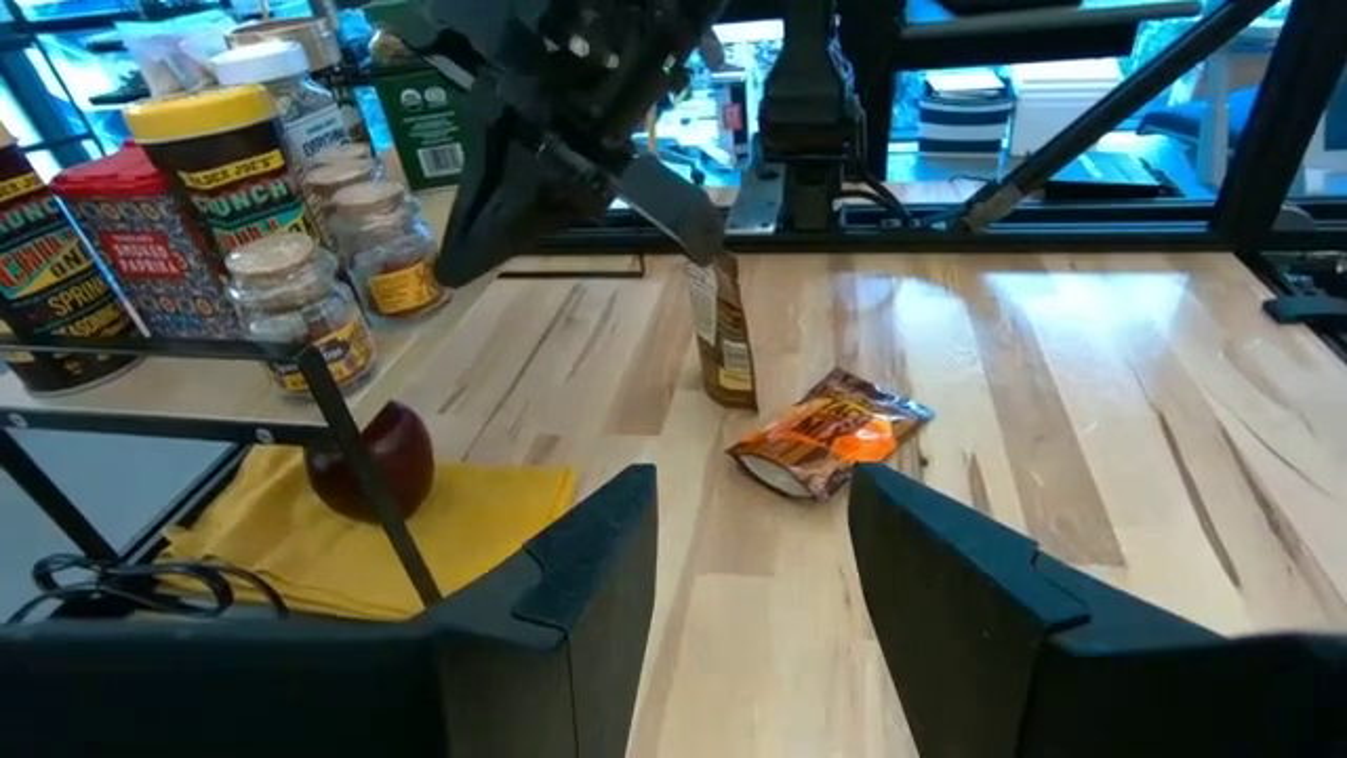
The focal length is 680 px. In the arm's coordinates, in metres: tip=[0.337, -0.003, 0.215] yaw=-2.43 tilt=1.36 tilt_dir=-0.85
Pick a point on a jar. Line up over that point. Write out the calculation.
Jar: pixel (297, 306)
Going straight down, the gripper lands: below the image
Gap right in the image ≈ -0.155 m
Gap up in the image ≈ 0.148 m
Image right, in the arm's axes = (cos(yaw), sin(yaw)) = (cos(-2.43), sin(-2.43)) = (-0.757, -0.653)
Image up, in the arm's axes = (-sin(yaw), cos(yaw)) = (0.653, -0.757)
Move = gap right × image right + gap up × image up = -0.155 × (-0.757, -0.653) + 0.148 × (0.653, -0.757) = (0.214, -0.011) m
New position = tip + move = (0.337, -0.003) + (0.214, -0.011) = (0.551, -0.014) m
Distance to move = √(0.214² + (-0.011)²) = 0.214 m
Lined up already (within 0.02 m)? 0.214 ≥ 0.02, so no
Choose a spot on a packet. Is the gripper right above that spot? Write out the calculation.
Packet: pixel (849, 422)
Going straight down, the gripper lands: below the image
Gap right in the image ≈ 0.084 m
Gap up in the image ≈ 0.279 m
Image right, in the arm's axes = (cos(yaw), sin(yaw)) = (cos(-2.43), sin(-2.43)) = (-0.757, -0.653)
Image up, in the arm's axes = (-sin(yaw), cos(yaw)) = (0.653, -0.757)
Move = gap right × image right + gap up × image up = 0.084 × (-0.757, -0.653) + 0.279 × (0.653, -0.757) = (0.119, -0.266) m
New position = tip + move = (0.337, -0.003) + (0.119, -0.266) = (0.456, -0.269) m
Distance to move = √(0.119² + (-0.266)²) = 0.291 m
Lined up (within 0.02 m)? 0.291 ≥ 0.02, so no
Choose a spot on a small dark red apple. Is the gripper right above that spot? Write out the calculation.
Small dark red apple: pixel (394, 439)
Going straight down, the gripper lands: below the image
Gap right in the image ≈ -0.185 m
Gap up in the image ≈ 0.230 m
Image right, in the arm's axes = (cos(yaw), sin(yaw)) = (cos(-2.43), sin(-2.43)) = (-0.757, -0.653)
Image up, in the arm's axes = (-sin(yaw), cos(yaw)) = (0.653, -0.757)
Move = gap right × image right + gap up × image up = -0.185 × (-0.757, -0.653) + 0.230 × (0.653, -0.757) = (0.290, -0.053) m
New position = tip + move = (0.337, -0.003) + (0.290, -0.053) = (0.627, -0.056) m
Distance to move = √(0.290² + (-0.053)²) = 0.295 m
Lined up (within 0.02 m)? 0.295 ≥ 0.02, so no
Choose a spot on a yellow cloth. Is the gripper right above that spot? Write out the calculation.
Yellow cloth: pixel (325, 556)
Going straight down, the gripper lands: below the image
Gap right in the image ≈ -0.234 m
Gap up in the image ≈ 0.198 m
Image right, in the arm's axes = (cos(yaw), sin(yaw)) = (cos(-2.43), sin(-2.43)) = (-0.757, -0.653)
Image up, in the arm's axes = (-sin(yaw), cos(yaw)) = (0.653, -0.757)
Move = gap right × image right + gap up × image up = -0.234 × (-0.757, -0.653) + 0.198 × (0.653, -0.757) = (0.306, 0.003) m
New position = tip + move = (0.337, -0.003) + (0.306, 0.003) = (0.643, 0.000) m
Distance to move = √(0.306² + 0.003²) = 0.306 m
Lined up (within 0.02 m)? 0.306 ≥ 0.02, so no
